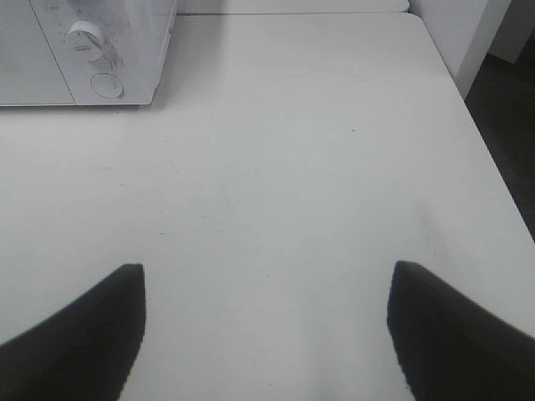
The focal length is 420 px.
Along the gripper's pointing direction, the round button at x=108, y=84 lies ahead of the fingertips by 40.2 cm.
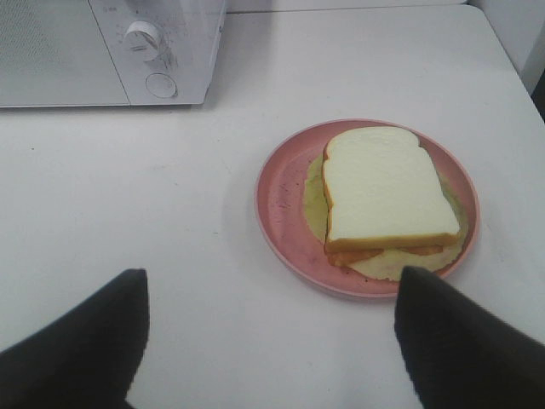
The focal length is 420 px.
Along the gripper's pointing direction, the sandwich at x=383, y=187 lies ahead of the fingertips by 25.0 cm.
